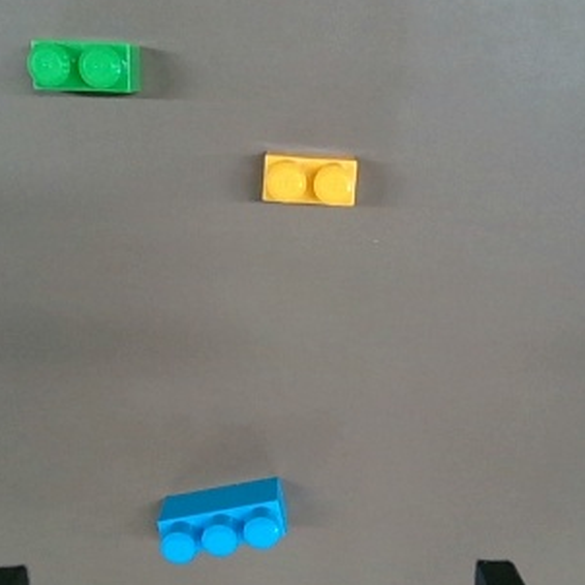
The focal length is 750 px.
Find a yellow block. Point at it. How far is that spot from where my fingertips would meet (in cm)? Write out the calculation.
Where the fingertips would meet: pixel (257, 577), depth ≈ 16.4 cm
Yellow block: pixel (295, 179), depth ≈ 50.3 cm
Ahead = object depth - fingertip depth = 50.3 - 16.4 = 33.9 cm
Right of the fingertips ≈ 0.4 cm
Down from the fingertips ≈ -13.8 cm
Distance = √(ahead² + right² + down²) = √(33.9² + 0.4² + (-13.8)²) = 36.6 cm
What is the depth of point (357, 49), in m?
0.518
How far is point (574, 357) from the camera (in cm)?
58.0
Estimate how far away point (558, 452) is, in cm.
60.0
